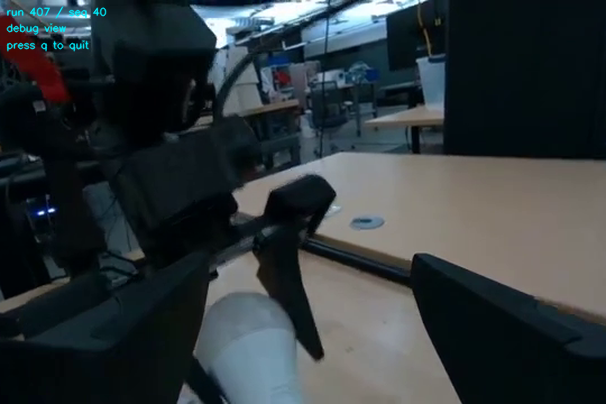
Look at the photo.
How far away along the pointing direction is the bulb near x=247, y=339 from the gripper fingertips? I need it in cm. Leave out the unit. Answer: 5.6
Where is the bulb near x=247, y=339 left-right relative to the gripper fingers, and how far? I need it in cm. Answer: left 2.4
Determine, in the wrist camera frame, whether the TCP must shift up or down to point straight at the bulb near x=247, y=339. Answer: down
